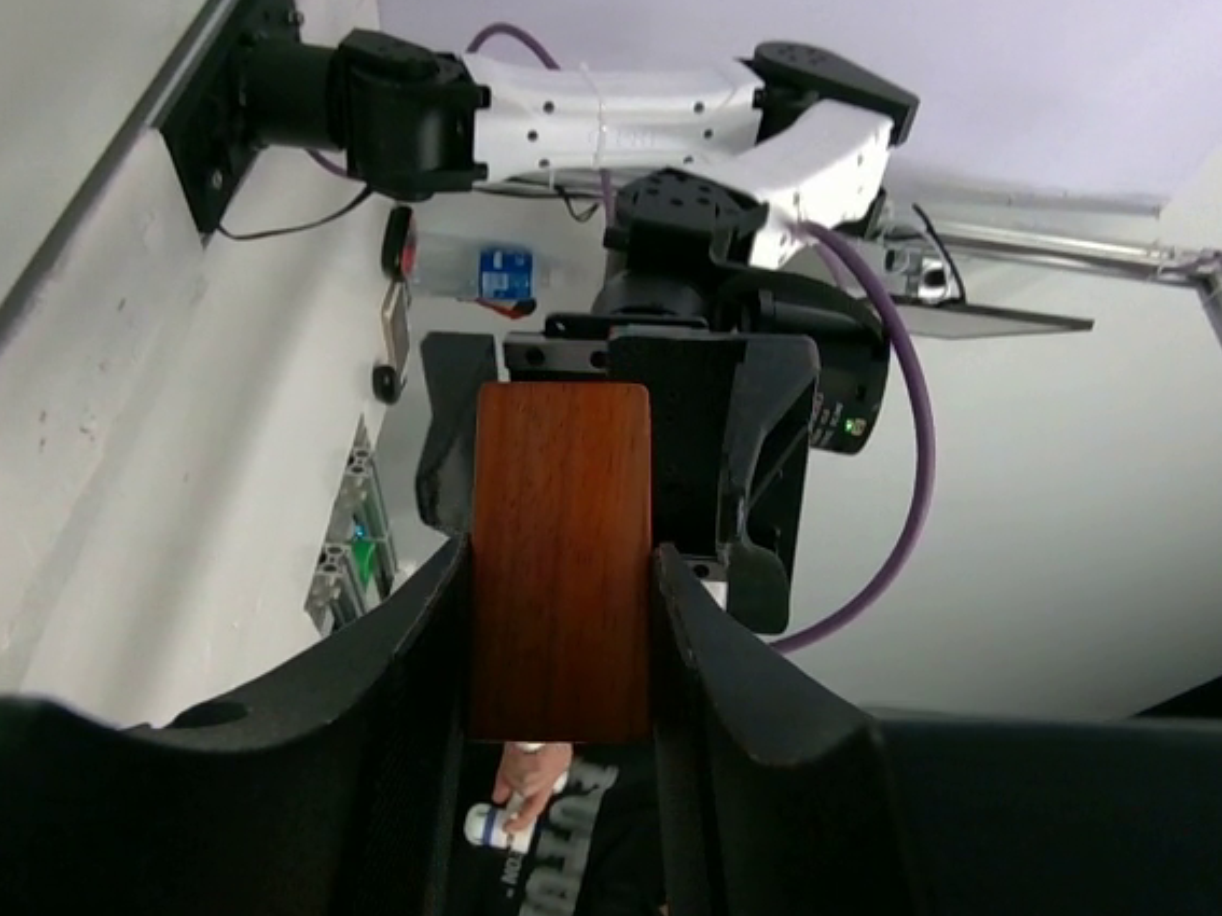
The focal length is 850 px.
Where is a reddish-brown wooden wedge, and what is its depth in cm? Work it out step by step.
Position in the image: (561, 492)
Edge pixels: (559, 739), (563, 384)
Span in the image = √((563 − 559)² + (739 − 384)²) = 355 px
Actual span ≈ 5.7 cm
Depth = focal length × actual span / span in the image = 850 × 5.7 / 355 = 13.6 cm
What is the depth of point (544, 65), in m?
0.808
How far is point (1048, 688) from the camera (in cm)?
233.6
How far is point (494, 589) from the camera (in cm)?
13.2
